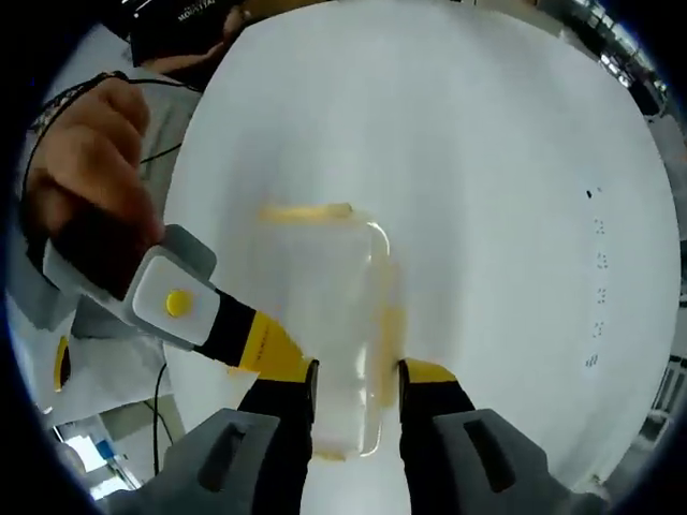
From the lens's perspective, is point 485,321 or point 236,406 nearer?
point 485,321

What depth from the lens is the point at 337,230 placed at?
202mm

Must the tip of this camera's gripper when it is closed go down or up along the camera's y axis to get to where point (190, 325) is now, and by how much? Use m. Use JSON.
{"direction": "up", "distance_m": 0.036}

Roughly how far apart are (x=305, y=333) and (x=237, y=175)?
0.626 feet

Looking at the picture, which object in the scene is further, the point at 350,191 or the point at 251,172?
the point at 251,172

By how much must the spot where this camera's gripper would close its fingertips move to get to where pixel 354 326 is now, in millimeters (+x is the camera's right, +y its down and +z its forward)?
(-9, 2, 67)

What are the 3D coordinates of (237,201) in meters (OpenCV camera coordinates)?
(-0.127, -0.067, 0.224)

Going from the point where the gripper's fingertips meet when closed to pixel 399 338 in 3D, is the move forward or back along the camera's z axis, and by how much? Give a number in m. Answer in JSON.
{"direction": "forward", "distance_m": 0.059}

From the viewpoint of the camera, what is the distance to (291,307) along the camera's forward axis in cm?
20.5

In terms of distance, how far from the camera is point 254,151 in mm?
225

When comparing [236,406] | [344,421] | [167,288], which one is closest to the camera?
[167,288]

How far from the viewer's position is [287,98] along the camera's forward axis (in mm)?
225

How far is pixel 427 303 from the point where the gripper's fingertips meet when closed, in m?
0.08

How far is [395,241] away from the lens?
0.19 meters

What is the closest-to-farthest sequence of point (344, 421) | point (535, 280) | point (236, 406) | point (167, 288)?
point (167, 288)
point (535, 280)
point (344, 421)
point (236, 406)

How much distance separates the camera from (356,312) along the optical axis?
0.20m

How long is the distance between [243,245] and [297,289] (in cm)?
7.8

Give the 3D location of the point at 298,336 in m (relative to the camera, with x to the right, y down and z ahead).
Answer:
(-0.050, 0.071, 0.203)

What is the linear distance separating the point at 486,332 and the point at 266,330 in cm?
18.2

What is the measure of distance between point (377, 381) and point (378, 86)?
31.3cm

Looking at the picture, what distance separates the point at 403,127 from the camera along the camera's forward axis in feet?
0.65

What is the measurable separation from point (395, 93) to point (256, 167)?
17.8cm

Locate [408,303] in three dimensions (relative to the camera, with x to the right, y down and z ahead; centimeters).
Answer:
(4.8, 3.6, 18.8)

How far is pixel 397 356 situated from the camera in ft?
0.61

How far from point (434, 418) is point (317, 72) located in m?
0.35

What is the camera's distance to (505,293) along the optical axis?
0.563 ft

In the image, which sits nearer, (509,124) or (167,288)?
(167,288)
